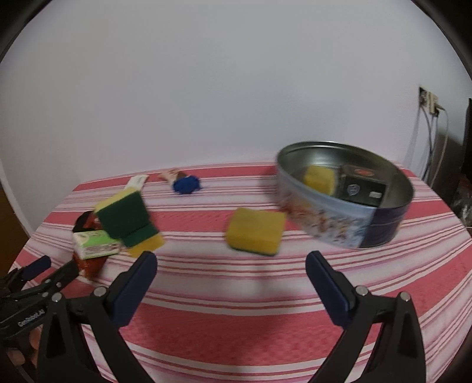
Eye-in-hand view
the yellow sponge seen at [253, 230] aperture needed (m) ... 0.06
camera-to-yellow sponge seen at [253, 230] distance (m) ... 0.21
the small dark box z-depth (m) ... 0.24
